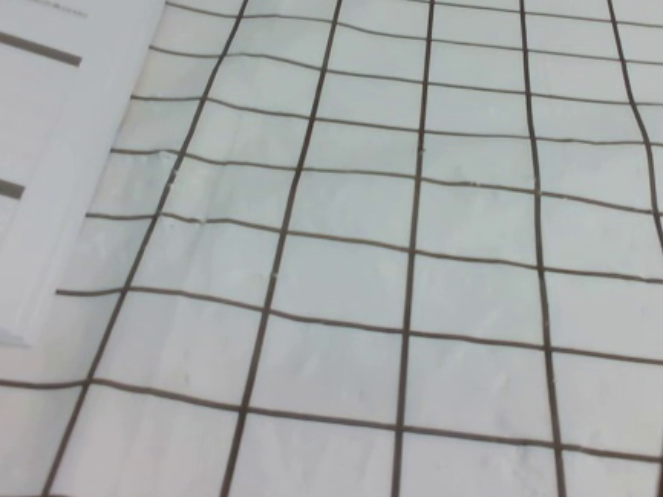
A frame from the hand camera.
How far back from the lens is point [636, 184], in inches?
about 15.6 in
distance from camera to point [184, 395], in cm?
about 29.9 cm
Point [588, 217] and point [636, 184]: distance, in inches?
about 1.4 in
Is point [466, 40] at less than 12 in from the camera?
no
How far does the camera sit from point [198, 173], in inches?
about 14.9 in
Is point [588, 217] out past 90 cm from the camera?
no
